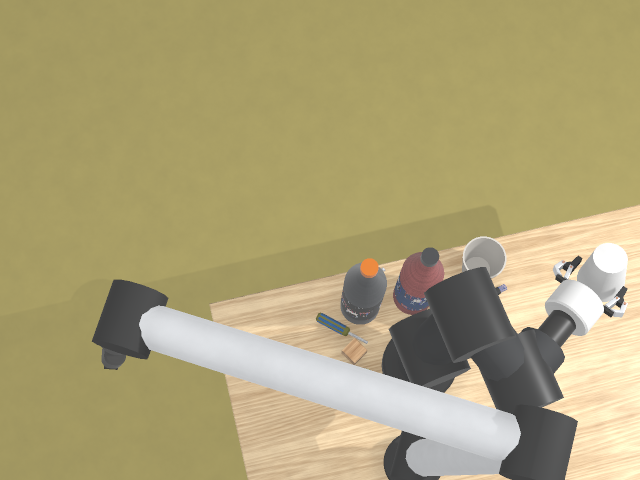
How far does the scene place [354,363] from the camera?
81.64 inches

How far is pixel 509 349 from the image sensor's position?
67.14 inches

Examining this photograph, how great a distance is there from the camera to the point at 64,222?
9.753 ft

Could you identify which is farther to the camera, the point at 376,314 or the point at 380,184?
the point at 380,184

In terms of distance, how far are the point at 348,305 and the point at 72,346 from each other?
1.130 meters

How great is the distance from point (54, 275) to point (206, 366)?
152.5cm

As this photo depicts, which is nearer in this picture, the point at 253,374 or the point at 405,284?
the point at 253,374

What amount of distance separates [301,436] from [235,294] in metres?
0.914

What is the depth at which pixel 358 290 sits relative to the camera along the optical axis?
191.7cm

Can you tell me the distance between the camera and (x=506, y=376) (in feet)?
5.637

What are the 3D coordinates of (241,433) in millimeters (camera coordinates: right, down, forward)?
(-146, 361, 2061)

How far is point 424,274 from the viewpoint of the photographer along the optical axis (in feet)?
6.254

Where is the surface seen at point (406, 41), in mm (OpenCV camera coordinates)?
(245, -563, 3135)

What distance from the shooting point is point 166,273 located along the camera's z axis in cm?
294.0

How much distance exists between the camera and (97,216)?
297.9 cm

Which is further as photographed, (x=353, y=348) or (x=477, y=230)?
(x=477, y=230)

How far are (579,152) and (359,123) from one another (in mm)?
613
